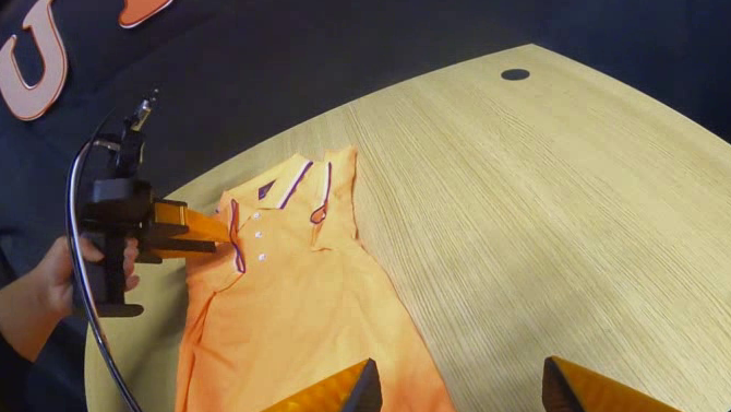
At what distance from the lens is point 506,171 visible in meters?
0.376

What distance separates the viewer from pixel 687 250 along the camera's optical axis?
0.687 feet

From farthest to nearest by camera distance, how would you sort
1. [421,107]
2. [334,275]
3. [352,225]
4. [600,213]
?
1. [421,107]
2. [352,225]
3. [334,275]
4. [600,213]

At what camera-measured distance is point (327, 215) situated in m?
0.408

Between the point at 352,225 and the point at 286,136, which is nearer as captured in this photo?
the point at 352,225

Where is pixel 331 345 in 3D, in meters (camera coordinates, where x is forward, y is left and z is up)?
(0.295, 0.037, -0.141)

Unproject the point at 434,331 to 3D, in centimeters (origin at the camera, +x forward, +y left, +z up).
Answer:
(26.9, -5.4, -11.8)

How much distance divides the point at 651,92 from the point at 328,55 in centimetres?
72.9

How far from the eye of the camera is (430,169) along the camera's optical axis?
0.428 meters

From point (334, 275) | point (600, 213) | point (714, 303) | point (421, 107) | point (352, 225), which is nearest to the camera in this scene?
point (714, 303)

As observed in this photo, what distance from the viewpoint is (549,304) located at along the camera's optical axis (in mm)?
244

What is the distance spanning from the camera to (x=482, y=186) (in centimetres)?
37.2

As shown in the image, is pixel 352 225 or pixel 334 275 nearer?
pixel 334 275

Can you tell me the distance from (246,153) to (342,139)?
23.6 centimetres

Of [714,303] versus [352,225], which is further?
[352,225]

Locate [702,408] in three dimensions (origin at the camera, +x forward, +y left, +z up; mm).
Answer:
(117, -225, -167)

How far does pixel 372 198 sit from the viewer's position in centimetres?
42.8

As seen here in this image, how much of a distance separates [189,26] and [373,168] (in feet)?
1.407

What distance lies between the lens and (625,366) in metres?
0.176

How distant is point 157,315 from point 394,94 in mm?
582

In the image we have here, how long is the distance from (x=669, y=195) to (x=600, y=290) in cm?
15.2

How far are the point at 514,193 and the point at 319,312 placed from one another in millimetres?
244

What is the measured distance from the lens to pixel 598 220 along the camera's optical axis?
278 mm
